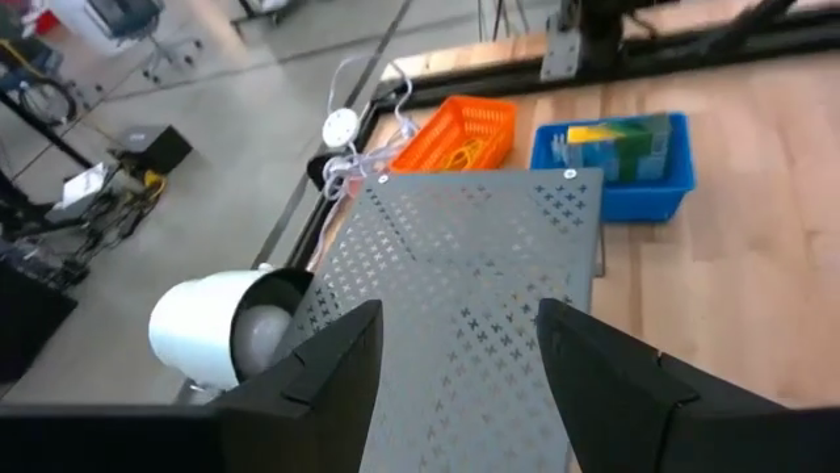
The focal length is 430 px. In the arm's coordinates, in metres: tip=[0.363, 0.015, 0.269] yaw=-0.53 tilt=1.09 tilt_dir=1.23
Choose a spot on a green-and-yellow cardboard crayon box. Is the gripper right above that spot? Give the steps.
Green-and-yellow cardboard crayon box: at (622, 146)
Spot straight below the gripper: (543, 458)
Offset right in the image ≈ 0.122 m
Offset up in the image ≈ 0.295 m
Image right, in the arm's axes = (cos(yaw), sin(yaw)) = (cos(-0.53), sin(-0.53)) = (0.863, -0.506)
Image up, in the arm's axes = (-sin(yaw), cos(yaw)) = (0.506, 0.863)
Move = offset right · image right + offset up · image up = 0.122 · (0.863, -0.506) + 0.295 · (0.506, 0.863) = (0.255, 0.193) m
Goal = tip + move = (0.363, 0.015) + (0.255, 0.193) = (0.618, 0.208) m
Distance to move = √(0.255² + 0.193²) = 0.320 m
Lined up (within 0.02 m)? 0.320 ≥ 0.02, so no
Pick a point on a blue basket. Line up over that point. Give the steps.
Blue basket: at (643, 201)
Spot straight below the gripper: (543, 458)
Offset right in the image ≈ 0.124 m
Offset up in the image ≈ 0.236 m
Image right, in the arm's axes = (cos(yaw), sin(yaw)) = (cos(-0.53), sin(-0.53)) = (0.863, -0.506)
Image up, in the arm's axes = (-sin(yaw), cos(yaw)) = (0.506, 0.863)
Move = offset right · image right + offset up · image up = 0.124 · (0.863, -0.506) + 0.236 · (0.506, 0.863) = (0.226, 0.141) m
Goal = tip + move = (0.363, 0.015) + (0.226, 0.141) = (0.589, 0.156) m
Distance to move = √(0.226² + 0.141²) = 0.266 m
Lined up before moving (within 0.02 m)? 0.266 ≥ 0.02, so no
